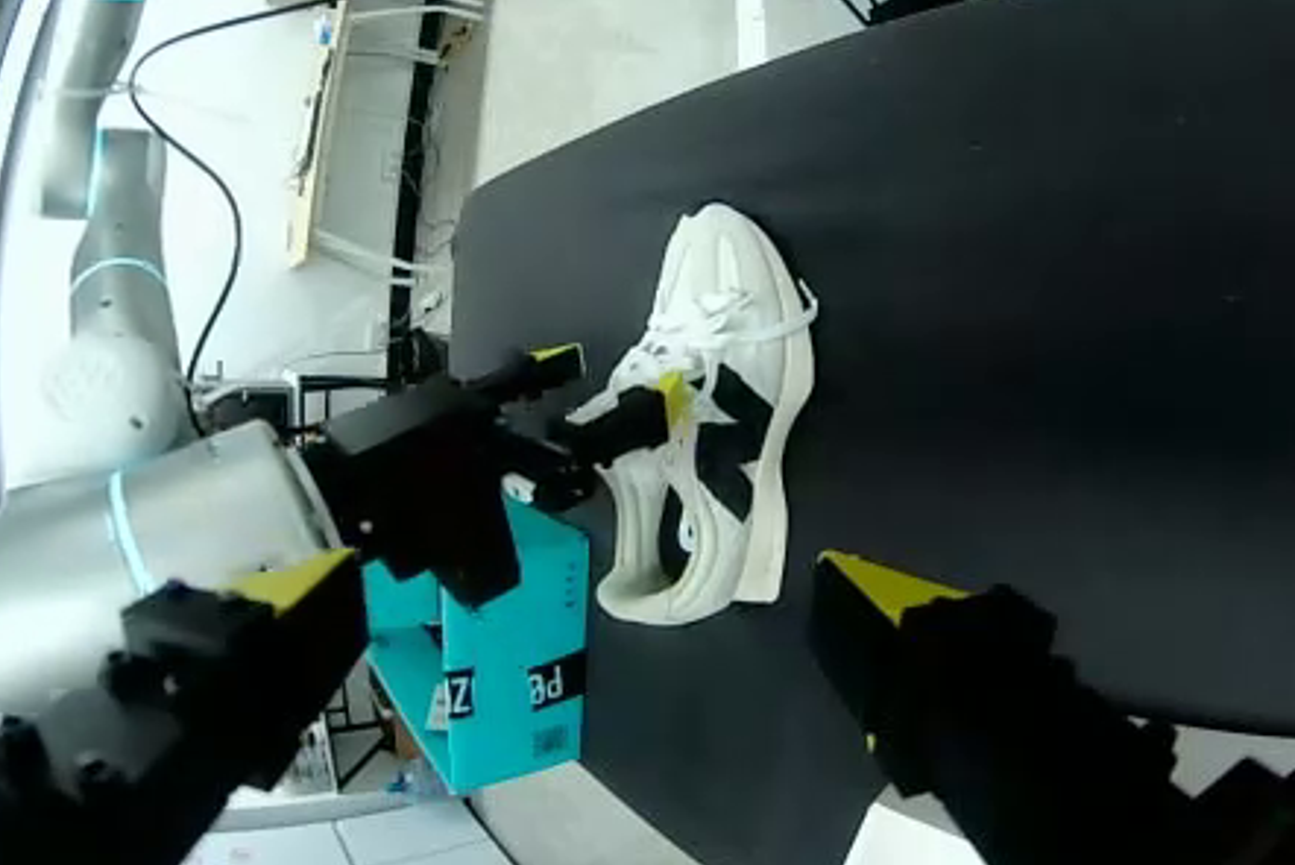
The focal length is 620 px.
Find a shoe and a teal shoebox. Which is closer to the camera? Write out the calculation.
Shoe: at (725, 347), depth ≈ 37.7 cm
Teal shoebox: at (484, 681), depth ≈ 52.6 cm
Comparison: 37.7 < 52.6
Closer: shoe
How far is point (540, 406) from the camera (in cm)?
68.5
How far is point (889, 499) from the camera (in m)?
0.334
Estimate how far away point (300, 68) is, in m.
2.982
